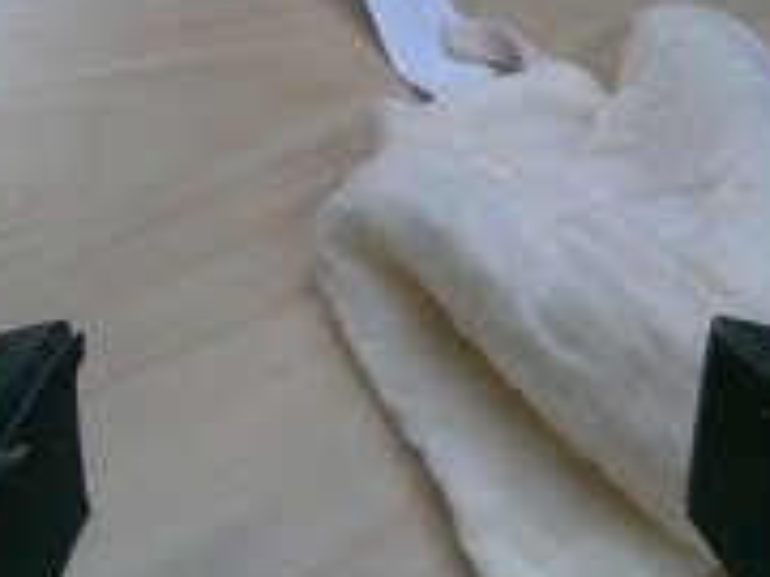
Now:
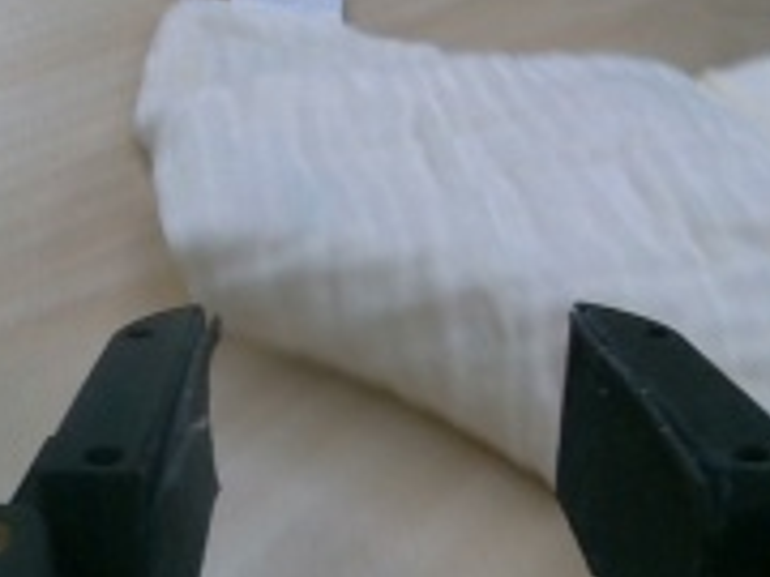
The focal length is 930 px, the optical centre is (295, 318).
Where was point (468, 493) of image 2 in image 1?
hidden
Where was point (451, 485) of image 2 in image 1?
hidden
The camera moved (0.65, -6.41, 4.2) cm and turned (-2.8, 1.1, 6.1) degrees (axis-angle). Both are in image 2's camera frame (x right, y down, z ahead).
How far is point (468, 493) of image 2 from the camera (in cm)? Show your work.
Same point in image 1: hidden, so can't triangulate
Depth ≈ 16.9 cm
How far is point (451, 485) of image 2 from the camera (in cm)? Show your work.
Same point in image 1: hidden, so can't triangulate
Depth ≈ 17.0 cm
